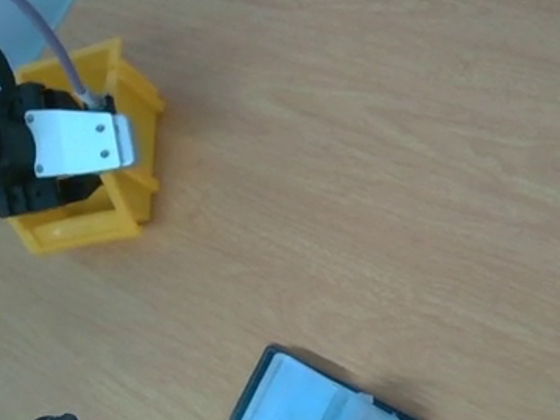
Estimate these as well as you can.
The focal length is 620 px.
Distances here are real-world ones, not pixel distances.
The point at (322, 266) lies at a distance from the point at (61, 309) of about 26.4 cm.
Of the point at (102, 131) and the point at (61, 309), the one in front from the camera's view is the point at (102, 131).
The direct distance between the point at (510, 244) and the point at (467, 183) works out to 6.3 cm.
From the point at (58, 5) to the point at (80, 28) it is 11.7 cm.
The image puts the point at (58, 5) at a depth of 84.2 cm.
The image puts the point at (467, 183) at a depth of 48.1 cm.
